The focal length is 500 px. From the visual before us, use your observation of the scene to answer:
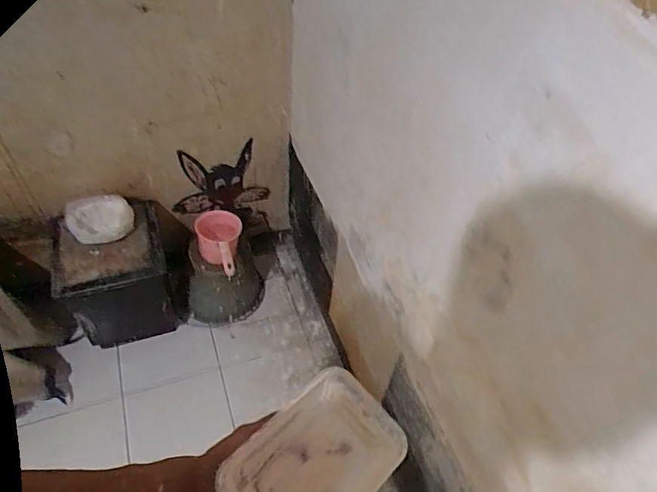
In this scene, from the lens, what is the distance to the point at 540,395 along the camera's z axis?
651 millimetres

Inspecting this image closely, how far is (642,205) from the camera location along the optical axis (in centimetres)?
44.4

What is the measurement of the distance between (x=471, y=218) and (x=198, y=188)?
3.271 feet

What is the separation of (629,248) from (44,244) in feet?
4.524

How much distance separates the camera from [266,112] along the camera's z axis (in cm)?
140.1

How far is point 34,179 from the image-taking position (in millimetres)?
1334

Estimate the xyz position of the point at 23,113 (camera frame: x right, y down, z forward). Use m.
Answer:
(-0.754, -0.328, 1.232)

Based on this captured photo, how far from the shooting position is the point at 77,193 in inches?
53.75

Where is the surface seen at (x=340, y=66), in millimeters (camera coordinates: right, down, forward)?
(28, -427, 1183)

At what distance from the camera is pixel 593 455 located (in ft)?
1.881

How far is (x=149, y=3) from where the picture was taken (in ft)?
3.430

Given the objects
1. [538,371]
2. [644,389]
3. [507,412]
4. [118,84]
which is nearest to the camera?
[644,389]

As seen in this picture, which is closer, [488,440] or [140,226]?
[488,440]

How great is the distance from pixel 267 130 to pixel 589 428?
114.2 centimetres

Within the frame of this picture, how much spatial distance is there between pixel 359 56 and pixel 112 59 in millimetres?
574

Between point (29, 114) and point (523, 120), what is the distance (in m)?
1.189

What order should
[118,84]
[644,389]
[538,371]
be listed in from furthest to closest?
1. [118,84]
2. [538,371]
3. [644,389]

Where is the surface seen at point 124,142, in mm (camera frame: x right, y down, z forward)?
(-545, -277, 1326)

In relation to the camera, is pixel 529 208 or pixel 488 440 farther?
pixel 488 440

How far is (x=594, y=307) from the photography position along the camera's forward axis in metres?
0.524

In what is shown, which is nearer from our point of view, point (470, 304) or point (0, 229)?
point (470, 304)

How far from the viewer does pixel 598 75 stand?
45.7cm

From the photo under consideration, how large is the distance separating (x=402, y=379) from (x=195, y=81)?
889 millimetres
